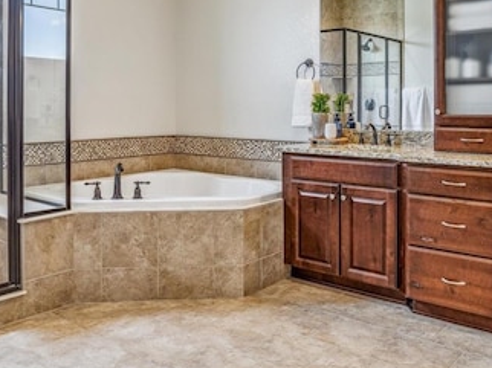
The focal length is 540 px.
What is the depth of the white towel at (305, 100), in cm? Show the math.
Opposite edges: (306, 78), (300, 127)
Actual size: about 35.7 cm
Apparent size = sqrt((306 - 300)^2 + (127 - 78)^2) = 49 px
Distance from the camera = focal length * actual size / apparent size = 540 * 35.7 / 49 = 393.4 cm
